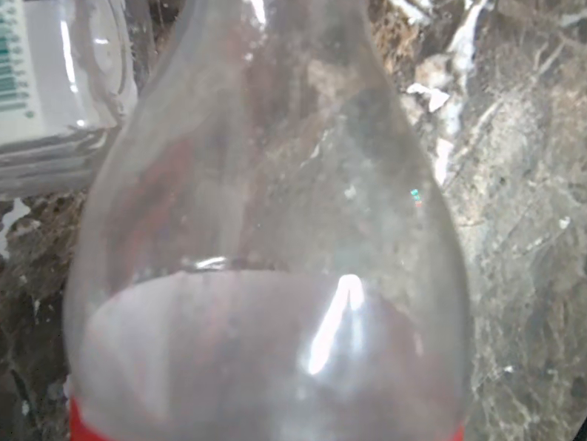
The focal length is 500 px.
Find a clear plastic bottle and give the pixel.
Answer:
[269, 172]

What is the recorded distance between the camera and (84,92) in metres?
0.09

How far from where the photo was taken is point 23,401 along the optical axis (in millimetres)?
154

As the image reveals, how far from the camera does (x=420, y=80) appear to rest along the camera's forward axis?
164 millimetres

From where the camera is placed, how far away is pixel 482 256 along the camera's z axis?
17.0 centimetres

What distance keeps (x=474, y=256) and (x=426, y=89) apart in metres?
0.05

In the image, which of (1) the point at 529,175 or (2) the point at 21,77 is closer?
(2) the point at 21,77

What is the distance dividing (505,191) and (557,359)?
52 millimetres

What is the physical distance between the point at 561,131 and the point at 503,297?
0.179 ft

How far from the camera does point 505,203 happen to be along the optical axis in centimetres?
17.0

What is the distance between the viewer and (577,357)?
0.577 feet

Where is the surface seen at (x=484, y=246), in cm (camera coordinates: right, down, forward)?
(6.0, 0.6, 17.0)

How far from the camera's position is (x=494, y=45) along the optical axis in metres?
0.17

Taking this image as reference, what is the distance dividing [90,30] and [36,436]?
4.84 inches

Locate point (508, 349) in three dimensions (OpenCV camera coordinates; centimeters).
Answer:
(6.7, 3.6, 17.3)

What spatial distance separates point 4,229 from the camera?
151mm
